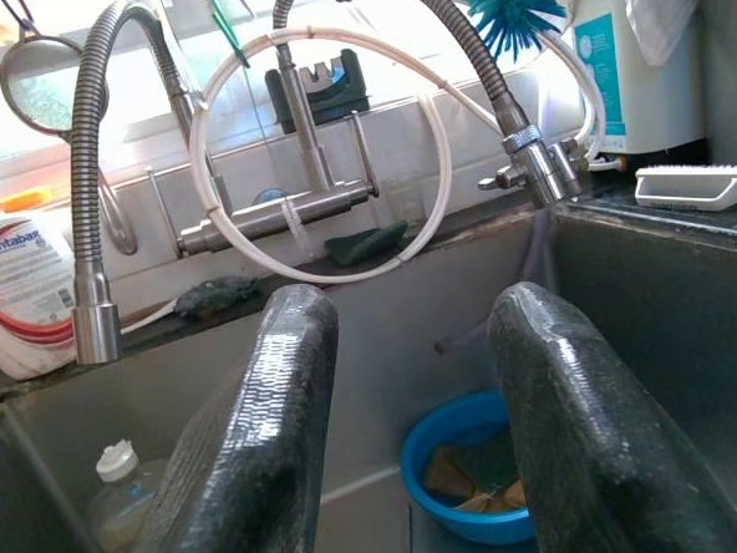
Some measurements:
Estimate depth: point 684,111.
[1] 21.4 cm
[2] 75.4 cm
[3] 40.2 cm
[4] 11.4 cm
3
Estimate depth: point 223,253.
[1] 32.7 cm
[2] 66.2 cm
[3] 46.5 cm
3
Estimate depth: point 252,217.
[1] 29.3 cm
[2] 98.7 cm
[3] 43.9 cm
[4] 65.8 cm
3
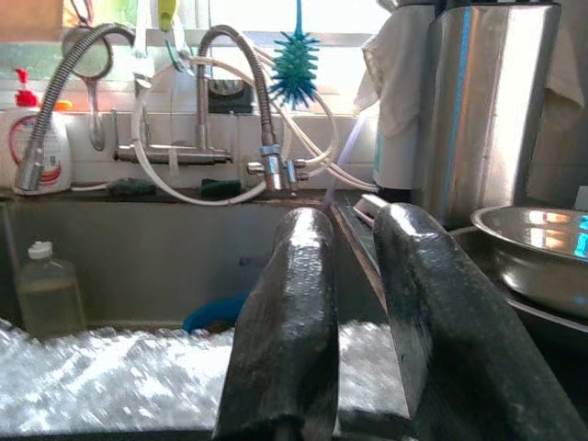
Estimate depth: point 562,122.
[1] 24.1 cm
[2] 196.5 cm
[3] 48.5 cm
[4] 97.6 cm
3
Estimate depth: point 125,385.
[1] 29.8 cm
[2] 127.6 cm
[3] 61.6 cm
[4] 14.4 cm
4
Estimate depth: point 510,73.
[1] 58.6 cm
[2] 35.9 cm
2
